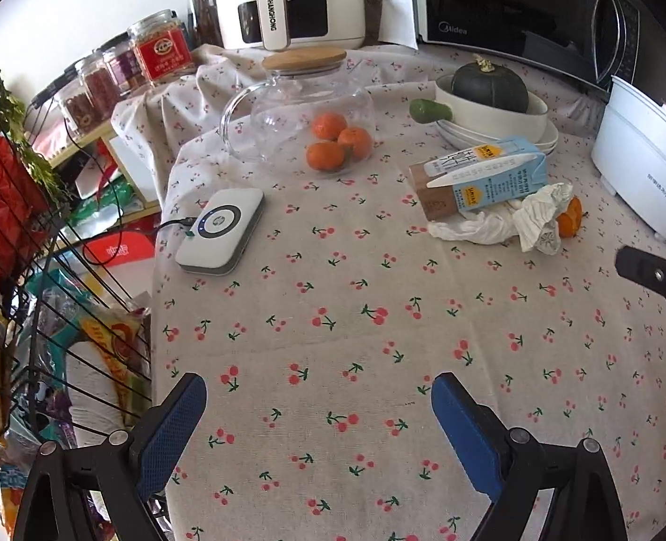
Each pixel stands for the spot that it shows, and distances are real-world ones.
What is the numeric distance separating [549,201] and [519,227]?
0.037 metres

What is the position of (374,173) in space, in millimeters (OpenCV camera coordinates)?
(43, -101, 287)

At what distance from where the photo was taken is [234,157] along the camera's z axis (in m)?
0.330

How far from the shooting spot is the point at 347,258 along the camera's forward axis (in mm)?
222

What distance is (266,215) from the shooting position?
0.259 metres

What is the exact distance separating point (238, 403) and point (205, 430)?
0.097 ft

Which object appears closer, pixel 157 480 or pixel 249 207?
pixel 157 480

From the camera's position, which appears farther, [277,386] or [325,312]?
[325,312]

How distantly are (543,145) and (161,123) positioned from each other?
537 millimetres

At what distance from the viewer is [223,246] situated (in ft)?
0.732

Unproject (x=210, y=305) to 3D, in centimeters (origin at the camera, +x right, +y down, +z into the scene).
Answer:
(-9.4, 2.6, 20.7)

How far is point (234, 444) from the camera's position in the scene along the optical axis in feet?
0.475

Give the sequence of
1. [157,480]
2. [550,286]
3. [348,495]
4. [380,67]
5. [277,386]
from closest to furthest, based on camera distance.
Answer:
[157,480], [348,495], [277,386], [550,286], [380,67]

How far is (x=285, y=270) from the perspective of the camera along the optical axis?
22.0 cm

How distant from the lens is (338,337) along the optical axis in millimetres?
184

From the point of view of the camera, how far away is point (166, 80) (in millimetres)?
353

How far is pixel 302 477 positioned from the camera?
13.2 cm

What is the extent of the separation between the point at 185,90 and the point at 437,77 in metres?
0.368

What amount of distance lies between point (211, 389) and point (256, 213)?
155mm

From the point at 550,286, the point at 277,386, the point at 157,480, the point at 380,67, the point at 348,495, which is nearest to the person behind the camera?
the point at 157,480

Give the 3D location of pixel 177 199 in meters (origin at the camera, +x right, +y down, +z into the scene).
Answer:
(-0.176, -0.085, 0.290)

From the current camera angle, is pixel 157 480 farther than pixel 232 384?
No

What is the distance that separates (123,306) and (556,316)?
0.423 m
